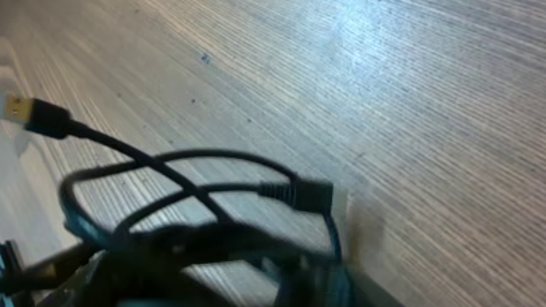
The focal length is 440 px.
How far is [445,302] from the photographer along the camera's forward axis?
0.819 feet

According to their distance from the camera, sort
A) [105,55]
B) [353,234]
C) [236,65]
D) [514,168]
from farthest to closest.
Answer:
[105,55]
[236,65]
[353,234]
[514,168]

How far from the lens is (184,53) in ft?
1.289

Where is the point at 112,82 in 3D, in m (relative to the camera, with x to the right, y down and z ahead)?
(-0.174, -0.076, 0.453)

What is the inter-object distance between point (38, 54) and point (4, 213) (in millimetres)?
224

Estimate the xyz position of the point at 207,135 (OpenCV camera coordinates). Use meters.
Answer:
(-0.055, -0.016, 0.363)

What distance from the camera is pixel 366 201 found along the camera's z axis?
0.280 metres

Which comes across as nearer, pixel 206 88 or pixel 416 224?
pixel 416 224

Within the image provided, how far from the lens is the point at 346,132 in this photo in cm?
29.3

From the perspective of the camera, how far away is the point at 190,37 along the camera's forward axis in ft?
1.282

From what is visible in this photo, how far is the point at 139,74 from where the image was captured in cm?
42.8

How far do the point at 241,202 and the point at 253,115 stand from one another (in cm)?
6.8

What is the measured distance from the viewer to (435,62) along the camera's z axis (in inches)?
10.50

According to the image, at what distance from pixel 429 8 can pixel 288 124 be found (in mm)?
118

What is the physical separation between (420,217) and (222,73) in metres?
0.192

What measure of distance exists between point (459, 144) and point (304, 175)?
0.099 m

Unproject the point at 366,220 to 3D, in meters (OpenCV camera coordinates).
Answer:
(0.056, 0.040, 0.279)

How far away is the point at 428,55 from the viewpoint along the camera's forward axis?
0.269m

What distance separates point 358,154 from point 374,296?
0.696 ft

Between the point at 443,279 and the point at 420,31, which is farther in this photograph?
the point at 420,31

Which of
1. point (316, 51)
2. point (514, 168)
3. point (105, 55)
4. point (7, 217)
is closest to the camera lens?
point (514, 168)

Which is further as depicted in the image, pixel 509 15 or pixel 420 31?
pixel 420 31

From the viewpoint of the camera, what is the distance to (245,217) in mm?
331
